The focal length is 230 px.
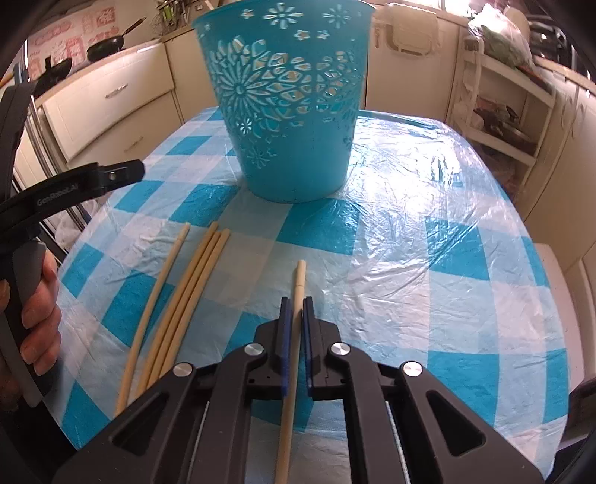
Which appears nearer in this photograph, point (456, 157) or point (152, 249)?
point (152, 249)

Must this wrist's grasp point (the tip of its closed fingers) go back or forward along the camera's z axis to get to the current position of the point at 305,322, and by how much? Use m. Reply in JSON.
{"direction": "back", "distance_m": 0.032}

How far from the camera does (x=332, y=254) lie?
0.499ft

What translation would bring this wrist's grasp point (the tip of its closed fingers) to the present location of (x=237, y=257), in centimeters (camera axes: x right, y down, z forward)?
(-4.3, -3.1, 2.7)

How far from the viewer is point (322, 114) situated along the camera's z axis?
0.412ft

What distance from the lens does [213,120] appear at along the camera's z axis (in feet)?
1.084

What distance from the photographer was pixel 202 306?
0.134 m

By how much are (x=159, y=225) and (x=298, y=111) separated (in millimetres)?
157

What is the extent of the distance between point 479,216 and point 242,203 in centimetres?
21.9

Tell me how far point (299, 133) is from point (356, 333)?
12.6 centimetres

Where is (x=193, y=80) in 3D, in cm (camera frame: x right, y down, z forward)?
(-58.1, -93.7, 91.5)

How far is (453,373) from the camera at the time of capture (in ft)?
0.300

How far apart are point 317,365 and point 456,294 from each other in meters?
0.110

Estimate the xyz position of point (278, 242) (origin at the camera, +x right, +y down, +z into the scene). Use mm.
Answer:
(-14, -5, 162)

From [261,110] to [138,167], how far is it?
0.333 ft

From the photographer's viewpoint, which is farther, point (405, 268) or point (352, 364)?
point (405, 268)

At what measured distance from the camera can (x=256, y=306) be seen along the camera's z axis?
13.3 cm

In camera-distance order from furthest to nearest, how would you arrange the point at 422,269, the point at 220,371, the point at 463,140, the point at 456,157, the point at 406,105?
the point at 406,105, the point at 463,140, the point at 456,157, the point at 422,269, the point at 220,371

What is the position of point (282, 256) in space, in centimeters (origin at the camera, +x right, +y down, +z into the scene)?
(-1.1, 0.4, 15.5)

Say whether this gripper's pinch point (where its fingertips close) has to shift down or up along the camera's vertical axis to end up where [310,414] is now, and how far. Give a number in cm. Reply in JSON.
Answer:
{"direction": "down", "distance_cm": 4.4}

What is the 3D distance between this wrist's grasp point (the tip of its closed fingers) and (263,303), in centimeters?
2.2

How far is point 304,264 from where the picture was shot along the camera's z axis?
146 mm

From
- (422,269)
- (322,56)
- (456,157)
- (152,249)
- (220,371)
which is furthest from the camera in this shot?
(456,157)

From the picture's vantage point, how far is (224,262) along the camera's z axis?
15.4 centimetres

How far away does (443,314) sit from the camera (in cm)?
11.6

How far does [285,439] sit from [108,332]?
0.143m
